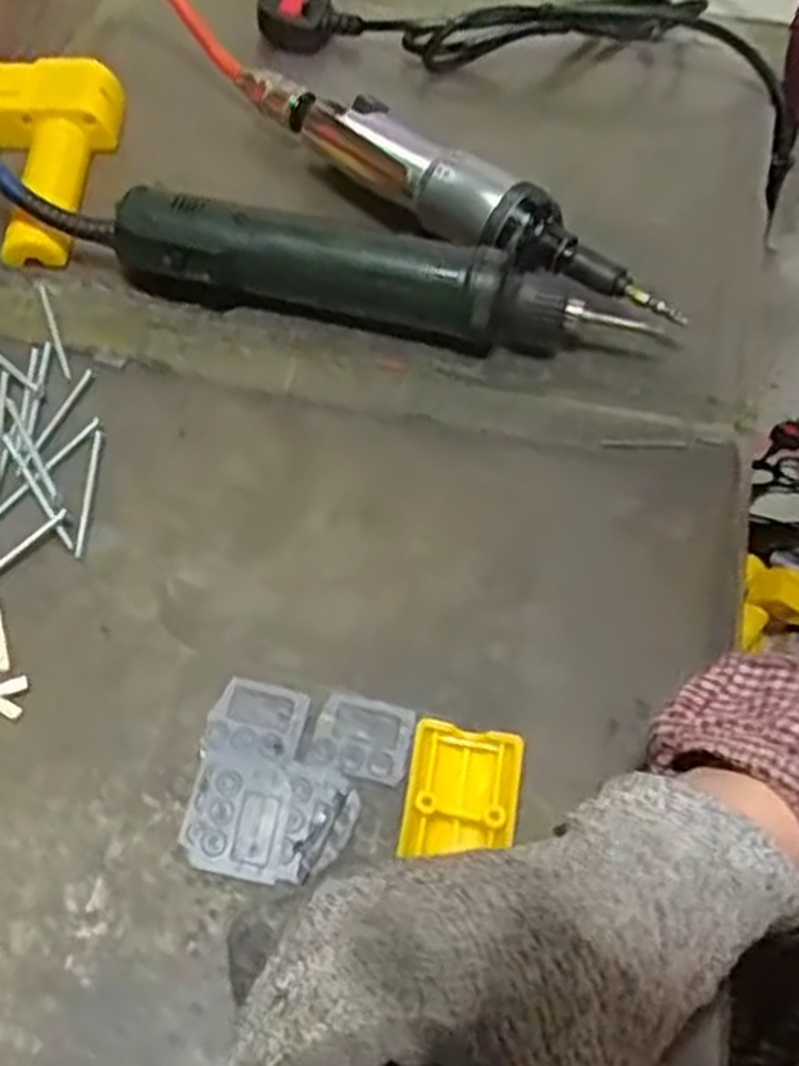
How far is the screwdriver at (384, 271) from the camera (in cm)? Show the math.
Edge pixels: (115, 224), (664, 336)
True size parallel to the image plane ≈ 26.3 cm
Size in pixels = √((664 − 115)² + (336 − 224)²) = 560 px
Focal length ≈ 960 px
Depth = focal length × true size / size in pixels = 960 × 26.3 / 560 = 45.1 cm
